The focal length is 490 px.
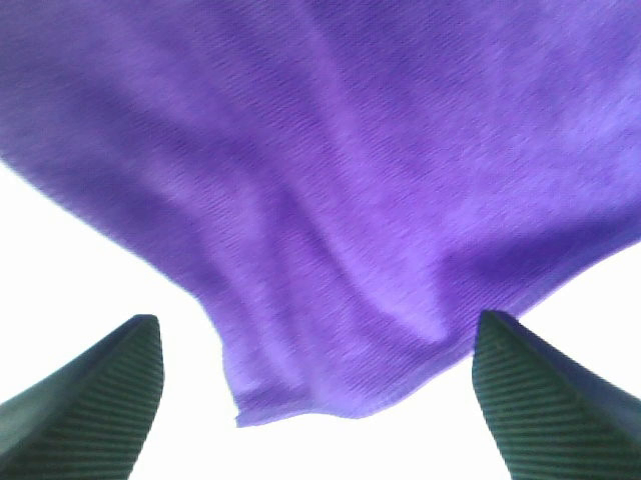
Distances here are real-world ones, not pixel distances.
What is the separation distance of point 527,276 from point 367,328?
0.200ft

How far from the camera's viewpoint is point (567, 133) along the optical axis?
6.34 inches

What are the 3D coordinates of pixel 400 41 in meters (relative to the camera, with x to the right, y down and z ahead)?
(0.024, -0.052, 0.145)

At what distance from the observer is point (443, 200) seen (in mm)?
169

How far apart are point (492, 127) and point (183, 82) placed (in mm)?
96

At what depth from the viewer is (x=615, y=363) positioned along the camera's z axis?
20.4cm

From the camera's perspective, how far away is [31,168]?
0.501ft

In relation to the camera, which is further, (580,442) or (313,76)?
(313,76)

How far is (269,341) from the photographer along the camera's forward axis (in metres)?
0.19

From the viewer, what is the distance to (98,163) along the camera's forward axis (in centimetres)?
15.4

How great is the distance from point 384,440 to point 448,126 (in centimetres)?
14.1

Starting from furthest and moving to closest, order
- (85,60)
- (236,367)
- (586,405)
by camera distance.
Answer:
(236,367)
(85,60)
(586,405)

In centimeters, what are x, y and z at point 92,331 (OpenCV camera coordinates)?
(-8.4, 4.2, 18.6)

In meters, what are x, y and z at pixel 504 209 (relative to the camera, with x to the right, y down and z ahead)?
(0.064, -0.003, 0.171)

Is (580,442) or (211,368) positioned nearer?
(580,442)

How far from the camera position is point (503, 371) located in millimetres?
106

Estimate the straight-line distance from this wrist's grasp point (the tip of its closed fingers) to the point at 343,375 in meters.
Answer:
0.08

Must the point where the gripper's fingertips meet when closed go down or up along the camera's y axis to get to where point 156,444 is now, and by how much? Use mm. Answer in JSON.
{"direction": "down", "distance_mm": 65}

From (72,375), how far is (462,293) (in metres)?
0.13

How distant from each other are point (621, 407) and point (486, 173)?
99 millimetres

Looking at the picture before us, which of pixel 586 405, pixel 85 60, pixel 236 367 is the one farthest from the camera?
pixel 236 367

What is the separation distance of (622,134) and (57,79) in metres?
0.17

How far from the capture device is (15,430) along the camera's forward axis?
7.1cm

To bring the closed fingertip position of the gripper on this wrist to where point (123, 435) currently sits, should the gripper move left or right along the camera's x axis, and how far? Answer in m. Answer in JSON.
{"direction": "left", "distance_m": 0.038}

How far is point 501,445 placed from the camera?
0.11 m

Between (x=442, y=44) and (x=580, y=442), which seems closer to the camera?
(x=580, y=442)

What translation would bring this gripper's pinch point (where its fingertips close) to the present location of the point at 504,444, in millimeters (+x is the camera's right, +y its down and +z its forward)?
(40, 17, -14)
